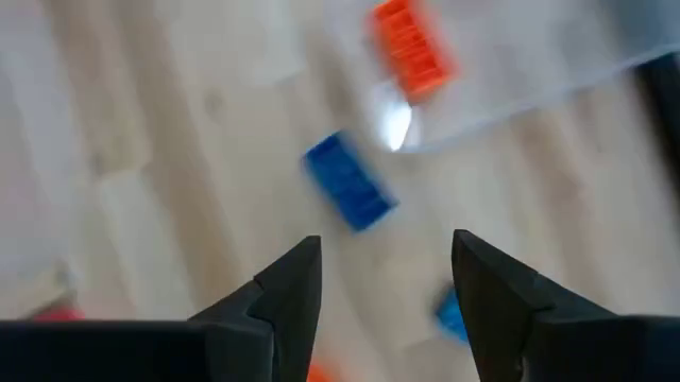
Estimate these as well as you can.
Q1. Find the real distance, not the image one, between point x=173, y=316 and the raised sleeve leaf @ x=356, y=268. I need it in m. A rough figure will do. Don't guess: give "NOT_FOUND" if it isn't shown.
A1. NOT_FOUND

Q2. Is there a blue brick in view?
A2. yes

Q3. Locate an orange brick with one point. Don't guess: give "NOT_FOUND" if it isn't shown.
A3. x=412, y=47

